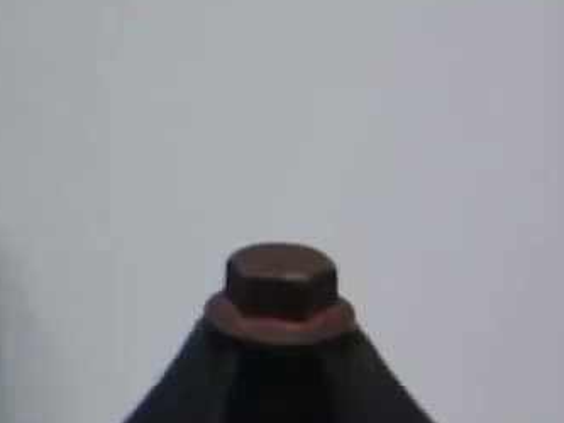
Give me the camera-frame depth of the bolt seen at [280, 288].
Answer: I'd estimate 0.113 m.
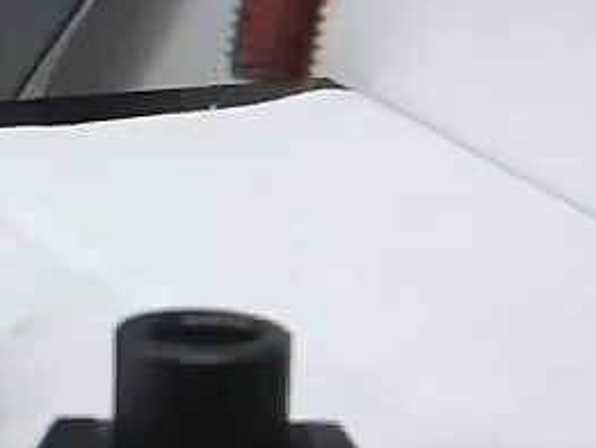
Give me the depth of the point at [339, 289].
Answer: I'd estimate 0.544 m.
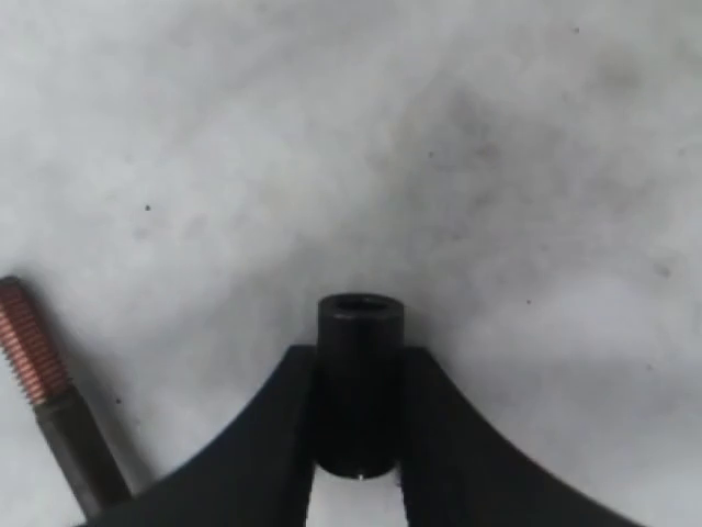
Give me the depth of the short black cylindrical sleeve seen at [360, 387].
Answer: I'd estimate 0.103 m.
